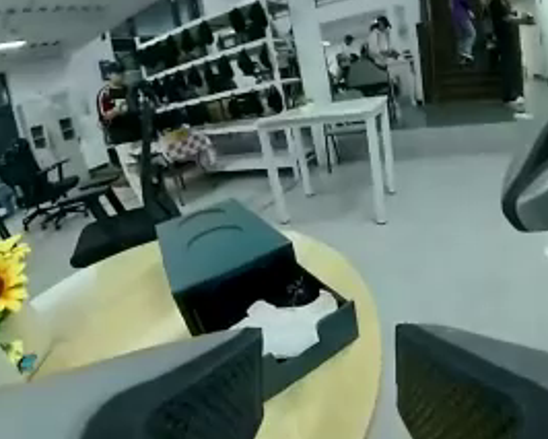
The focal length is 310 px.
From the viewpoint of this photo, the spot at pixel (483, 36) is 3.703 m away.
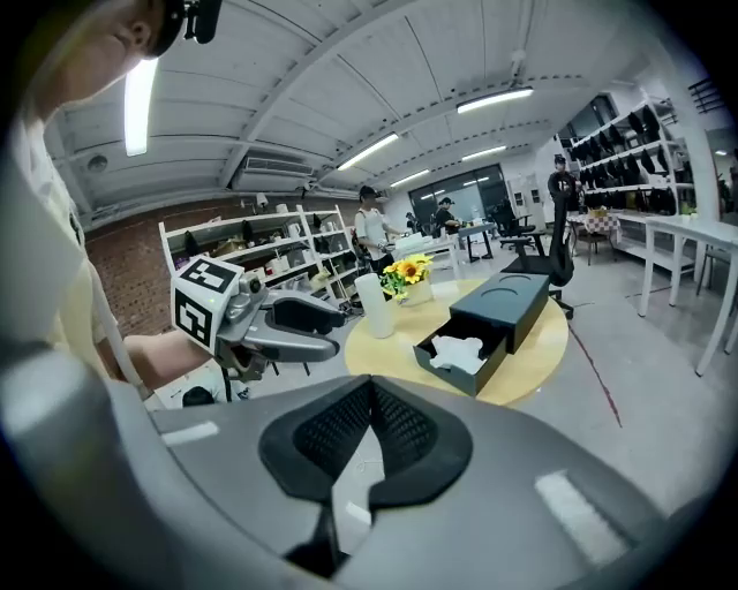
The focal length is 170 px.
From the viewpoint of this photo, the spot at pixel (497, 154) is 3.791 m away.
